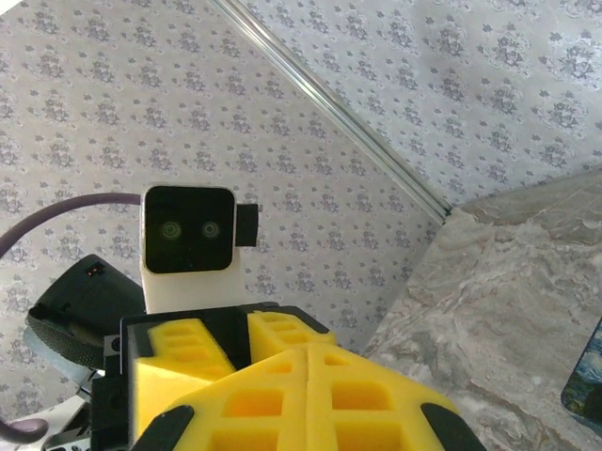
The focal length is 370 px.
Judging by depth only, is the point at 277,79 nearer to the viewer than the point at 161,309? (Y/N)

N.

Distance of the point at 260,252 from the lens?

77.0 cm.

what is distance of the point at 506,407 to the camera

41.1 cm.

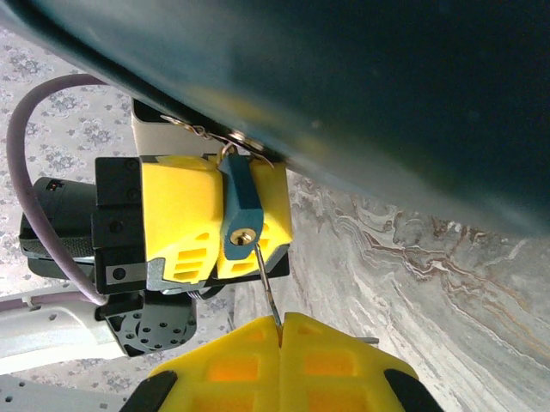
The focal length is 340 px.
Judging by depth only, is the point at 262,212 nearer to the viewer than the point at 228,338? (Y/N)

N.

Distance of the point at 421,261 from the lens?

17.2 cm.

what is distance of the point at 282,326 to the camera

8.3 cm.

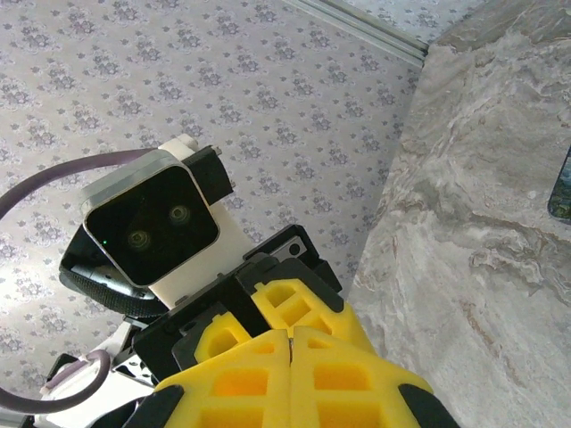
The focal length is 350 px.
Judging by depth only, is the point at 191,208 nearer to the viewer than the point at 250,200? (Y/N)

Y.

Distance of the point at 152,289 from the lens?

16.8 cm.

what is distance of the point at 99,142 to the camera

69.3 cm.

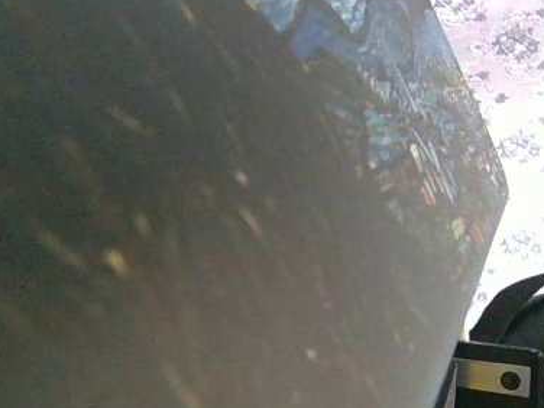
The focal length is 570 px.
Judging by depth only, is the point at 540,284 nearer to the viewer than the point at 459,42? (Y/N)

Y.

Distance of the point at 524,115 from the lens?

64.0 cm.

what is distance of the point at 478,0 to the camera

62.3 cm.

